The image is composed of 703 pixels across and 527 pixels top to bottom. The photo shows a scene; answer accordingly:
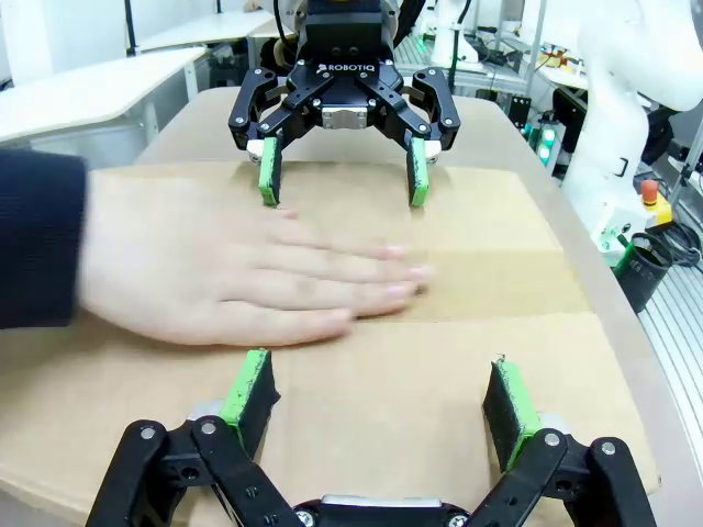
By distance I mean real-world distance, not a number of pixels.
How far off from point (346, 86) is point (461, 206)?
11.5cm

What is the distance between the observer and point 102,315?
0.467ft

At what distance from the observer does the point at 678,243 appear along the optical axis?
0.625 m

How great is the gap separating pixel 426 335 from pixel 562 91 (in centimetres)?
211.1

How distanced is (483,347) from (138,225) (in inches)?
6.31

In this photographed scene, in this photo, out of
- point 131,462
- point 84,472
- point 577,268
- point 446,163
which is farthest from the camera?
point 446,163

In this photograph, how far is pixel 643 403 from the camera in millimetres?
254

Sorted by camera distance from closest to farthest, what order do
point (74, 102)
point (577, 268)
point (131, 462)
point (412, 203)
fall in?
point (131, 462), point (412, 203), point (577, 268), point (74, 102)

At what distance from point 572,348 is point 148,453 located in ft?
0.589

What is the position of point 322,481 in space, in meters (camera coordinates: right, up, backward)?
(-0.010, -0.070, -0.119)

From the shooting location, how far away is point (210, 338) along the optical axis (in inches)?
6.22

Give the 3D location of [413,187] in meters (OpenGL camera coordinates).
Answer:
(0.038, 0.051, -0.240)

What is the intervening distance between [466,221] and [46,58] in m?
1.767

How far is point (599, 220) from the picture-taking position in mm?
570

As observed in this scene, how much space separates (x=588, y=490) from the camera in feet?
0.263

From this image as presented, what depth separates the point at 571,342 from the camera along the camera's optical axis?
17.2cm

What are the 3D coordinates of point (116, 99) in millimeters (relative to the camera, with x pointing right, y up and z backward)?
(-546, 396, -754)

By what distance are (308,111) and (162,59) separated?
3.516ft

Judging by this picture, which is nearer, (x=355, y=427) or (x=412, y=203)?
(x=355, y=427)

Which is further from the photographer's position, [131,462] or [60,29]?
[60,29]

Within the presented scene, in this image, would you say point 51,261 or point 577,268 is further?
point 577,268

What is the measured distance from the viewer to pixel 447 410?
0.461 ft

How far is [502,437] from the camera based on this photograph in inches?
4.48
